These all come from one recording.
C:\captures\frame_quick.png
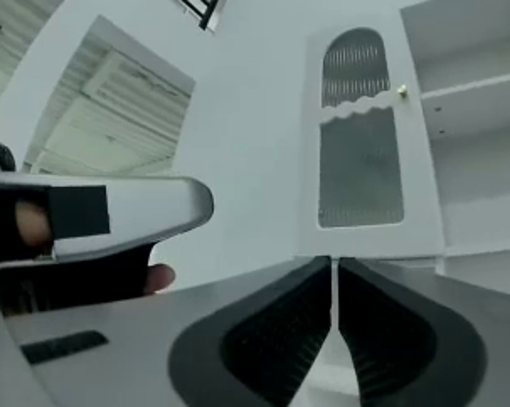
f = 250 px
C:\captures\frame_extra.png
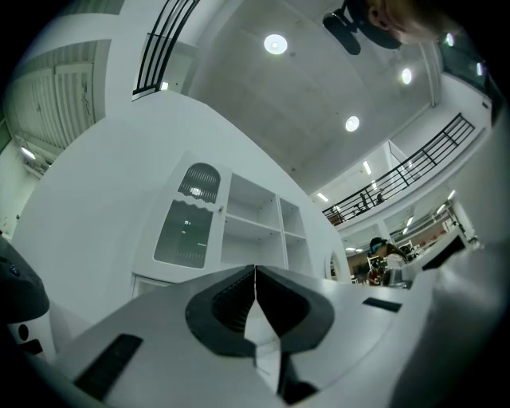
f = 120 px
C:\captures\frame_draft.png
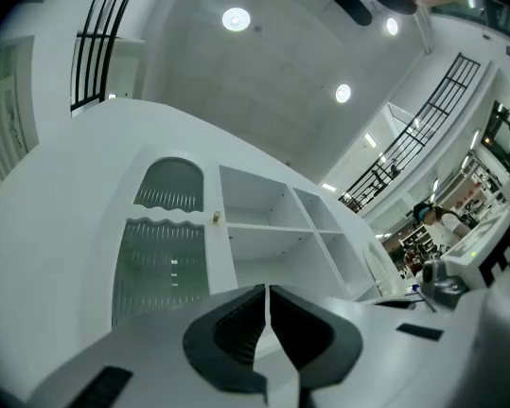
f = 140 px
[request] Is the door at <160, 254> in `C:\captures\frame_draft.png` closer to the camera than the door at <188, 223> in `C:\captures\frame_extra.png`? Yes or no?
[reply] Yes
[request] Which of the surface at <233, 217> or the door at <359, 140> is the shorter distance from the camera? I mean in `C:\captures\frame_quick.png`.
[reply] door at <359, 140>
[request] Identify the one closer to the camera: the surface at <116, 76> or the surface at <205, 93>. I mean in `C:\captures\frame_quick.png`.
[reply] surface at <205, 93>
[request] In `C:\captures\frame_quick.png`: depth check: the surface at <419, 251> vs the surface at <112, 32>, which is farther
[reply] surface at <112, 32>
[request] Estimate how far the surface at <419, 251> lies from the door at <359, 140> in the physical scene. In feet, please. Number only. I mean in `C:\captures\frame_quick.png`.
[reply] 0.8
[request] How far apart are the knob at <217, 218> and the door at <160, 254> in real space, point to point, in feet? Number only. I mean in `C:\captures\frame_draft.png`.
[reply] 0.5
